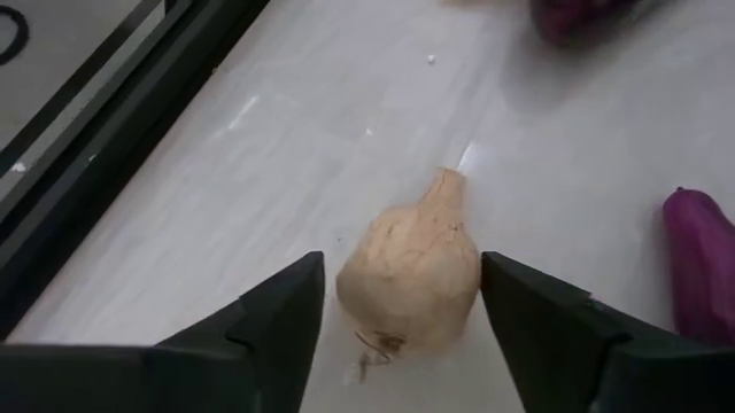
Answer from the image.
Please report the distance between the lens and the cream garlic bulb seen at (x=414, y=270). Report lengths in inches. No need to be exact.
Looks like 4 inches.
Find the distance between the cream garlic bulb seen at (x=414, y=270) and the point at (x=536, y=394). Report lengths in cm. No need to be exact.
~4 centimetres
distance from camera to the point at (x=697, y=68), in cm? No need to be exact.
About 15 centimetres from the camera.
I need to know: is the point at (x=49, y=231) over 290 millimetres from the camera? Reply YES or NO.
NO.
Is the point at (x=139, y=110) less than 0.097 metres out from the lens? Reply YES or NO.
NO.
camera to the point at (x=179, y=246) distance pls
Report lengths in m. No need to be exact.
That's 0.14 metres.
